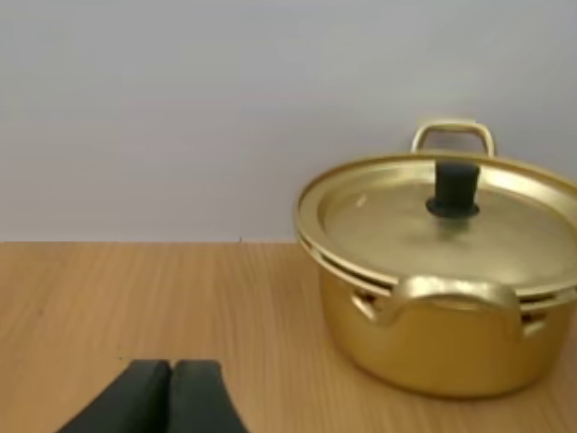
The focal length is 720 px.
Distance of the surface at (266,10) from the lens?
44.4 cm
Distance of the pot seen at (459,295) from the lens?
30.2 cm
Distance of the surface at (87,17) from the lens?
44.4 cm
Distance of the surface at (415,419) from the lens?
35.1 cm
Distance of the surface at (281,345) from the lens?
40.3 cm
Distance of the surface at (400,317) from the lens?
33.6 cm
